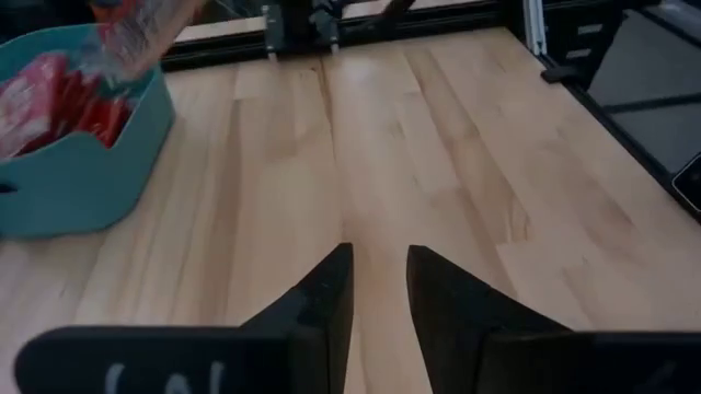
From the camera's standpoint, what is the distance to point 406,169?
409mm

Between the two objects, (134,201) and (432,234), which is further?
(134,201)

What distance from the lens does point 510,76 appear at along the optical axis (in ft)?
1.716

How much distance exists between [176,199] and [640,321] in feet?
1.499

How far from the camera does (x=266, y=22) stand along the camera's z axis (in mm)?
634

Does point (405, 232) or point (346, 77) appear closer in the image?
point (405, 232)

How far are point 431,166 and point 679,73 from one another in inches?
97.75

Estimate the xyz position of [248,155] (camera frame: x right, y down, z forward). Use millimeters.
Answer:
(-131, -56, 444)

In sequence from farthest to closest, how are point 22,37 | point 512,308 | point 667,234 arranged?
1. point 22,37
2. point 667,234
3. point 512,308

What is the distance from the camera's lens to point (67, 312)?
1.039ft

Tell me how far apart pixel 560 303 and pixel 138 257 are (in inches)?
15.46

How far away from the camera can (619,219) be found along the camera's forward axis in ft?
1.127

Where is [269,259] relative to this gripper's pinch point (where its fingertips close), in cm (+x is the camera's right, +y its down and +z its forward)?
(-9.0, 3.8, 23.1)

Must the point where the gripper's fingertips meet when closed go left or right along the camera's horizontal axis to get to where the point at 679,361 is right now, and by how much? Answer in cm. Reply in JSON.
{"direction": "right", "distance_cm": 2.3}

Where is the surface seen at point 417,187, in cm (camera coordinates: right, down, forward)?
(7.1, -1.4, 38.9)

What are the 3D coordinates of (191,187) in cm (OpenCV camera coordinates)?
(-18.9, -1.5, 41.4)

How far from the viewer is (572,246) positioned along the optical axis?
0.328 meters

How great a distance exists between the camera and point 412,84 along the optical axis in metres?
0.523

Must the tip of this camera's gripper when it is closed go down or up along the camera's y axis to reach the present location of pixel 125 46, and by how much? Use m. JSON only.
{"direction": "up", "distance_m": 0.147}

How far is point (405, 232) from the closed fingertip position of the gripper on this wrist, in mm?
245

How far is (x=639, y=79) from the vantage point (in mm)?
2005

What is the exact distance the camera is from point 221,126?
0.490m

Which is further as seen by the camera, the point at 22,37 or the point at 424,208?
the point at 22,37

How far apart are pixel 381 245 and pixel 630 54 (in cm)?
269.1

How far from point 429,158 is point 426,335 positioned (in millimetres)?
350

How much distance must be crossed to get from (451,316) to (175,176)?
1.413 feet

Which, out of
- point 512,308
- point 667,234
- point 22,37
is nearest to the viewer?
point 512,308
